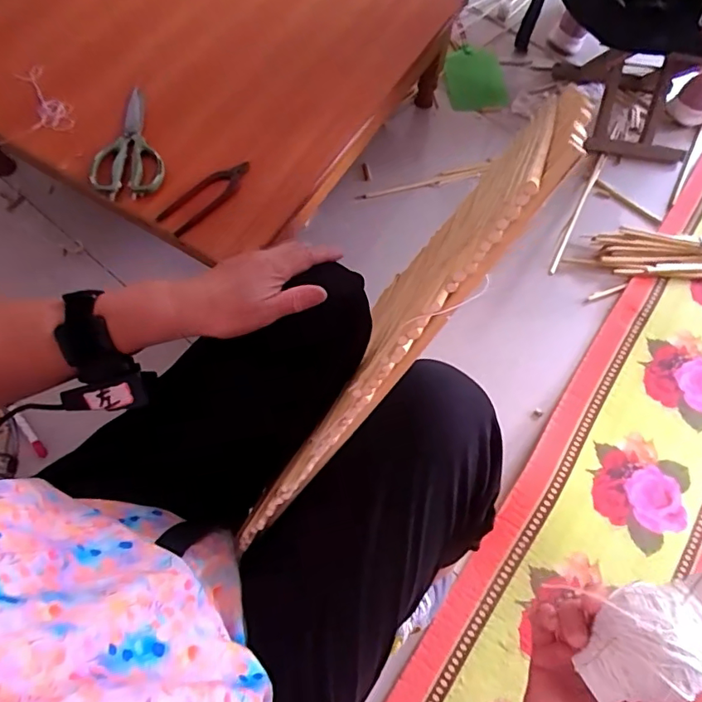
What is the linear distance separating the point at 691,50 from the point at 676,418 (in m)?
0.615

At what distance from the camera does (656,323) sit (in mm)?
912

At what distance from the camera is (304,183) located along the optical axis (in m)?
0.765

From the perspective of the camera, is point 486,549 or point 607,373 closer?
point 486,549

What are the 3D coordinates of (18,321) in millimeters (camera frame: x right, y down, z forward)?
(-255, -23, 394)

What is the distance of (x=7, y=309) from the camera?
391mm

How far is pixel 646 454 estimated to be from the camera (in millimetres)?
818

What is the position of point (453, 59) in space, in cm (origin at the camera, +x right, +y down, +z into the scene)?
(24.4, -69.0, 117.6)

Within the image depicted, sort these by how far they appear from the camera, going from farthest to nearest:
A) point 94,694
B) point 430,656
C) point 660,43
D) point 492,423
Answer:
point 660,43, point 430,656, point 492,423, point 94,694

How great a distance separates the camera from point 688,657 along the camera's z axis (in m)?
0.278

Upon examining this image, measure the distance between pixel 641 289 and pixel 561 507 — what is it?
0.457 metres

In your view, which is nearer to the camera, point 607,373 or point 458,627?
point 458,627

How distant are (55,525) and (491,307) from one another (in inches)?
32.00

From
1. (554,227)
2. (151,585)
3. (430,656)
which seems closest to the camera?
(151,585)

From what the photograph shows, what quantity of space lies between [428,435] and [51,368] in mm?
309

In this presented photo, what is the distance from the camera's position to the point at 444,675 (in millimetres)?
697

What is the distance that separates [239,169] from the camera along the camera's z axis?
762 mm

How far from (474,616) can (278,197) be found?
2.234ft

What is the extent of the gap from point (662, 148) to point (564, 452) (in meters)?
0.736

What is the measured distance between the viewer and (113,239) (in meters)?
0.976

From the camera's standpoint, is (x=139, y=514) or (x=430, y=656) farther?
(x=430, y=656)

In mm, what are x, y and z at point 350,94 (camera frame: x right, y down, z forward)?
(-1, -429, 835)

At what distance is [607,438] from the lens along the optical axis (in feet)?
2.708
